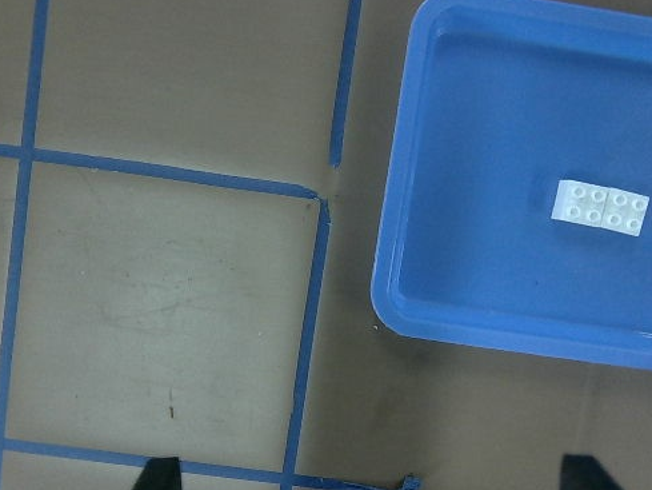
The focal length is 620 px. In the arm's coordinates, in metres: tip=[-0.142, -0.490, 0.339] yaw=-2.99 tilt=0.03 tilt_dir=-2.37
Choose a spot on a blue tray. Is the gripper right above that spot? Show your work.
Blue tray: at (528, 94)
Spot straight below the gripper: (330, 272)
Gap right in the picture ~ 0.161 m
Gap up in the picture ~ 0.143 m
Picture right, in the arm's axes = (cos(yaw), sin(yaw)) = (cos(-2.99), sin(-2.99)) = (-0.989, -0.151)
Picture up, in the arm's axes = (-sin(yaw), cos(yaw)) = (0.151, -0.989)
Move = gap right * picture right + gap up * picture up = 0.161 * (-0.989, -0.151) + 0.143 * (0.151, -0.989) = (-0.138, -0.166) m
Goal = tip + move = (-0.142, -0.490) + (-0.138, -0.166) = (-0.280, -0.656) m
Length of the move = sqrt((-0.138)**2 + (-0.166)**2) = 0.216 m
Lined up (within 0.02 m)? 0.216 >= 0.02, so no
